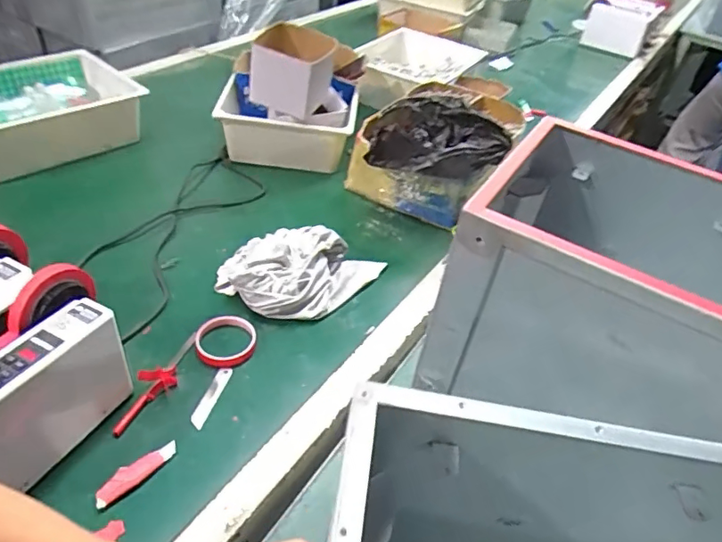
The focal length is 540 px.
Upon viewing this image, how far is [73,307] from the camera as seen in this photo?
617 mm

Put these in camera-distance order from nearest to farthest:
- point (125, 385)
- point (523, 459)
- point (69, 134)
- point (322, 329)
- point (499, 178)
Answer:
1. point (523, 459)
2. point (499, 178)
3. point (125, 385)
4. point (322, 329)
5. point (69, 134)

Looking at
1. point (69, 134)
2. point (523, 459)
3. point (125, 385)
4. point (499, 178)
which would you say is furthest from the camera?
point (69, 134)

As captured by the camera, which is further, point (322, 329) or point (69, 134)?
point (69, 134)

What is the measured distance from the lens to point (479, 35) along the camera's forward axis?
2054 mm

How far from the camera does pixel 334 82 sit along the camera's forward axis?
45.16 inches

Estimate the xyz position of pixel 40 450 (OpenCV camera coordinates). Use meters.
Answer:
(-0.354, 0.199, 0.602)

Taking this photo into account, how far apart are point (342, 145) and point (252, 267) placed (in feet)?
1.34

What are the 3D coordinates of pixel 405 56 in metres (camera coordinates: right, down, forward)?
(0.133, -0.647, 1.644)

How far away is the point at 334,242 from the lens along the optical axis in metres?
0.91

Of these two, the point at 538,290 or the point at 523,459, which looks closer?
the point at 523,459

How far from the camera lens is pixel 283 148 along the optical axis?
113.2 centimetres

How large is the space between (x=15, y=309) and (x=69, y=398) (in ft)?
0.39

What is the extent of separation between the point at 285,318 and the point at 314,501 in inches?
11.21

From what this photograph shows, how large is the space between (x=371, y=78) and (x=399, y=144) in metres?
0.41

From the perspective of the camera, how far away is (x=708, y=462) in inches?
14.94

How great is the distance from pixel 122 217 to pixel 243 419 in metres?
0.49

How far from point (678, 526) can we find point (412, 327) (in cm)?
44.2

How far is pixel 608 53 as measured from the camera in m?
2.22

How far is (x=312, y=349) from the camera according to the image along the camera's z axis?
2.634 feet

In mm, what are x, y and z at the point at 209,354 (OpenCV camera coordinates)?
(-211, 116, 761)

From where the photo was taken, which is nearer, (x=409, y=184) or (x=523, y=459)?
(x=523, y=459)

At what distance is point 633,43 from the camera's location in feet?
7.23
